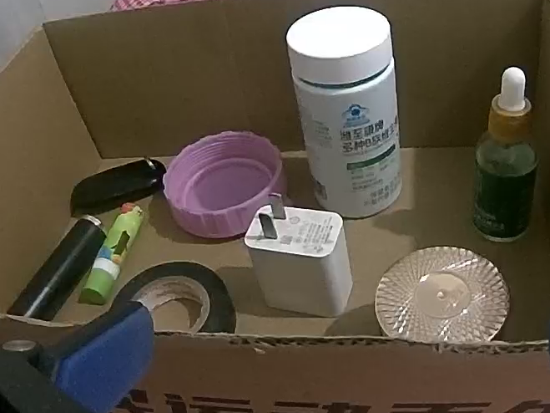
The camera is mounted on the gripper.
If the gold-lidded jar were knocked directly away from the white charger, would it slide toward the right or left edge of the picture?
right
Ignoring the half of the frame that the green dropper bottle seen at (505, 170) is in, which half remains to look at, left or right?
left
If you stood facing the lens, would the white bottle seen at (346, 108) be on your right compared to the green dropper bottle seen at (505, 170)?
yes
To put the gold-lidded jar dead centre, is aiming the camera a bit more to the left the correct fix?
no
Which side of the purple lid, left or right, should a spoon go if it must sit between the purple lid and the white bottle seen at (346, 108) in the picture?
right
